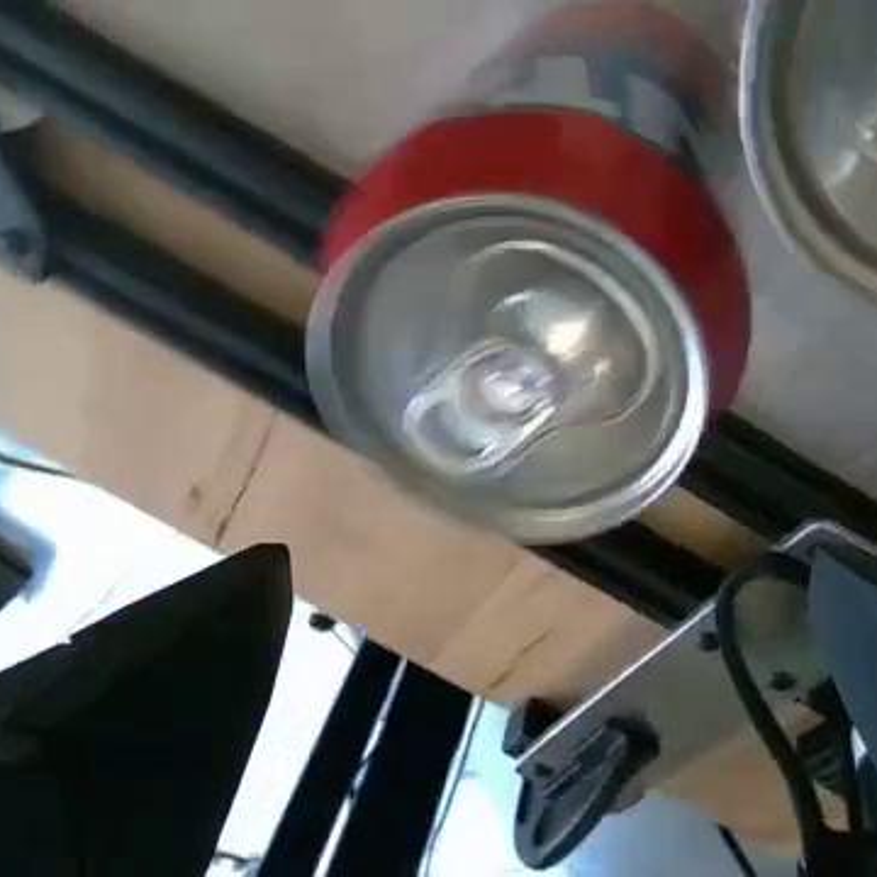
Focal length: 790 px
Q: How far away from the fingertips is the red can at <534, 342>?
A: 0.03 metres.
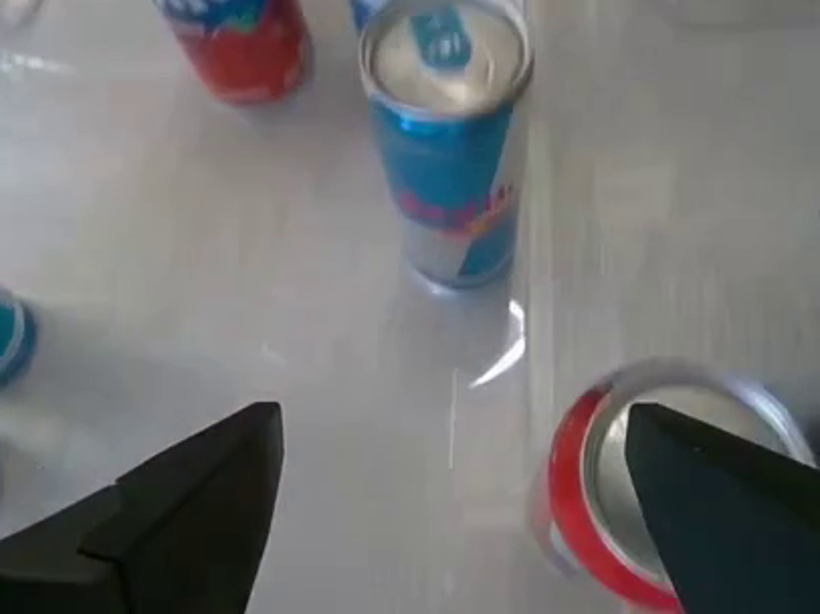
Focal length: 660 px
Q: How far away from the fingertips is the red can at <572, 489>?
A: 0.07 metres.
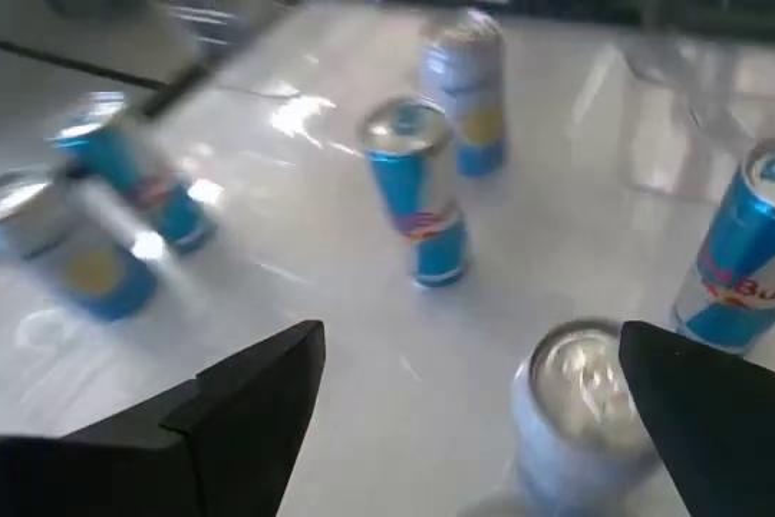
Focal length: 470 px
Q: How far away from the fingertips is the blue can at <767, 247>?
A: 0.17 metres.
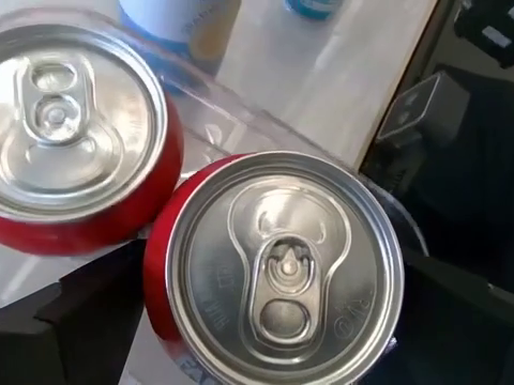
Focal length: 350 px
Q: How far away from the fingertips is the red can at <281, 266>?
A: 0.03 metres.
